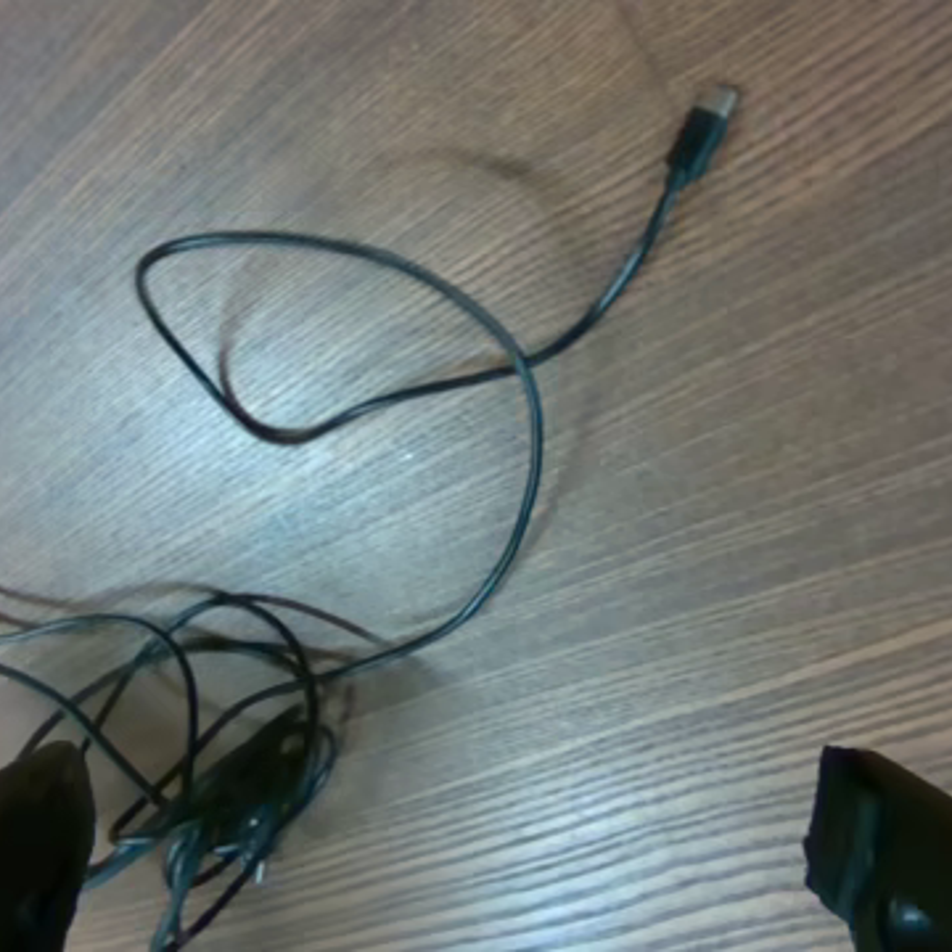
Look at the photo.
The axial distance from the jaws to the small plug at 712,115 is 6.7 in.
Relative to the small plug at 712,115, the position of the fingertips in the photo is lower.
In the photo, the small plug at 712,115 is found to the right of the gripper.
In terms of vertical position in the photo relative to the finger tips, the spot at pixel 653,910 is further down.
